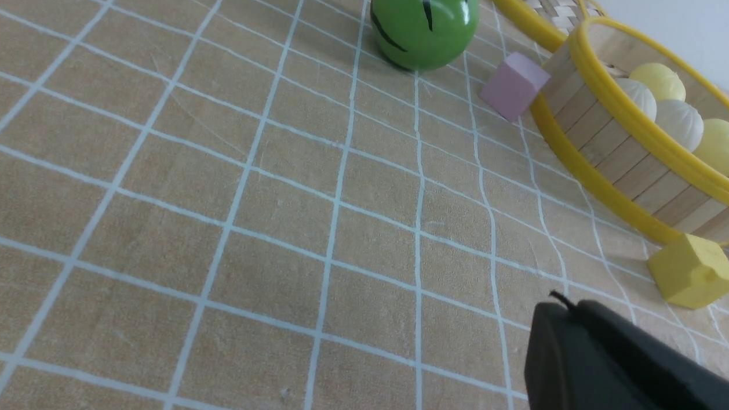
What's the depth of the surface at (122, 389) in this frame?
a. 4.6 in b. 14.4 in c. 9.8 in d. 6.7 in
d. 6.7 in
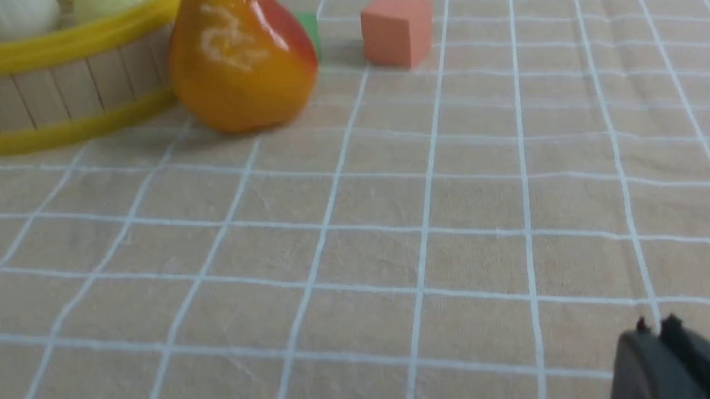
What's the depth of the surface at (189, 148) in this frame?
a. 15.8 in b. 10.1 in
a. 15.8 in
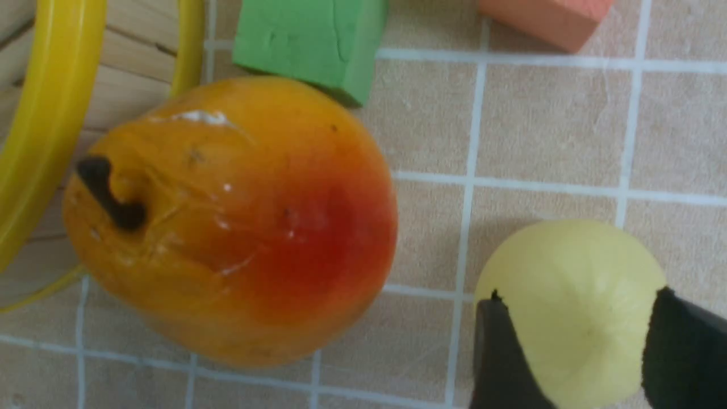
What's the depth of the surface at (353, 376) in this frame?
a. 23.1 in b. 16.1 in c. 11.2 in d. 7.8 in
d. 7.8 in
